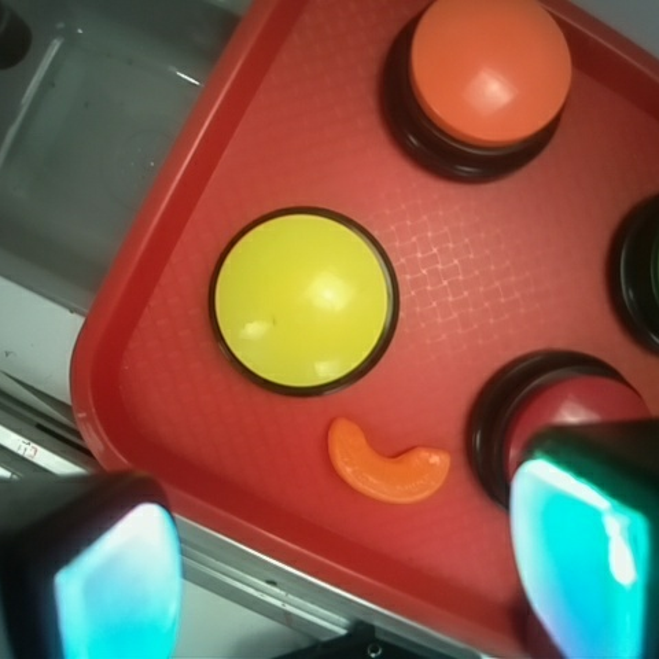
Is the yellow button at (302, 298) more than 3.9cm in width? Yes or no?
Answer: yes
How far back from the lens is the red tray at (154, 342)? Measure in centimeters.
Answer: 21.1cm
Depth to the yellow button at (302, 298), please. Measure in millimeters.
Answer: 177mm
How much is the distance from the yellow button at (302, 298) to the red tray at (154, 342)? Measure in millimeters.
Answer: 83mm
